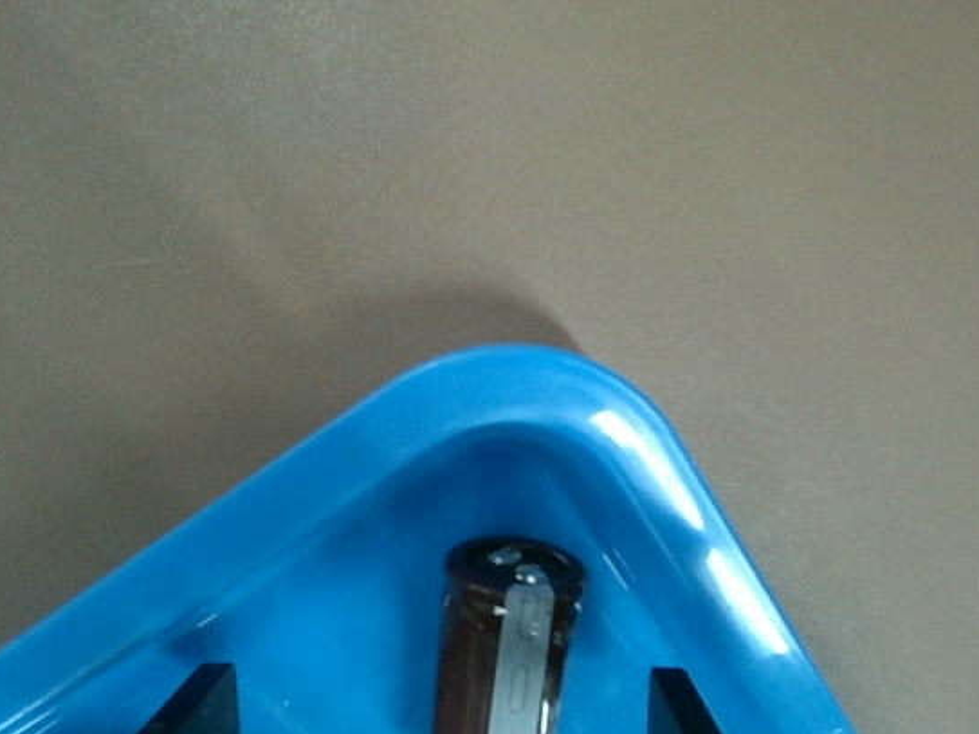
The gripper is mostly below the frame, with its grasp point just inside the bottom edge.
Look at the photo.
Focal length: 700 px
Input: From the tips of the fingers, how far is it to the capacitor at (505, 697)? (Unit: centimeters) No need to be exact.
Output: 3cm
